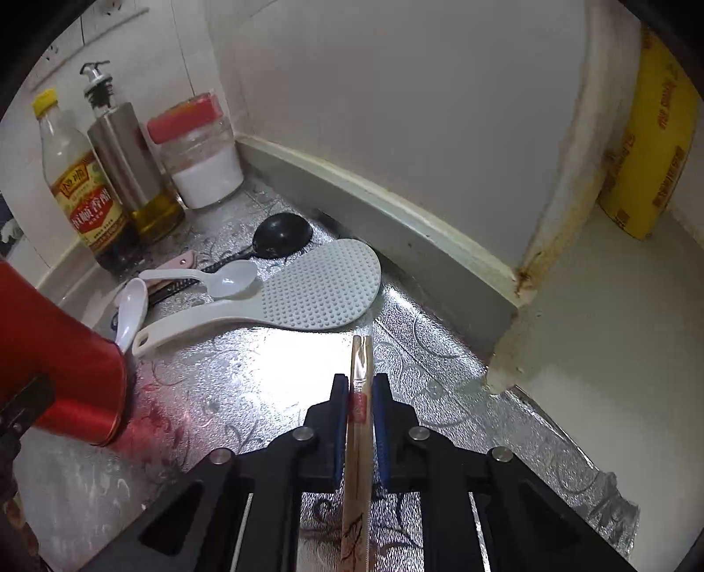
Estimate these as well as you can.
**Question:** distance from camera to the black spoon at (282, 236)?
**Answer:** The camera is separated from the black spoon at (282, 236) by 7.7 inches.

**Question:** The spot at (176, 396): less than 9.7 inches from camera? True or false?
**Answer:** true

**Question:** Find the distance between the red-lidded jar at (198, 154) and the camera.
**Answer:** Along the camera's viewing axis, the red-lidded jar at (198, 154) is 8.5 inches out.

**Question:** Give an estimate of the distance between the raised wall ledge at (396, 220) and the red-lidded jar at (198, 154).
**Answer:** The raised wall ledge at (396, 220) and the red-lidded jar at (198, 154) are 9.1 inches apart.

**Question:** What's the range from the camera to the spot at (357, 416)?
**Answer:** Relative to the camera, the spot at (357, 416) sits at a depth of 4.5 inches.

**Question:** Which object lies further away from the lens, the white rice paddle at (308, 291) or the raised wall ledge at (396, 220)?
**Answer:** Of the white rice paddle at (308, 291) and the raised wall ledge at (396, 220), the one farther from the camera is the white rice paddle.

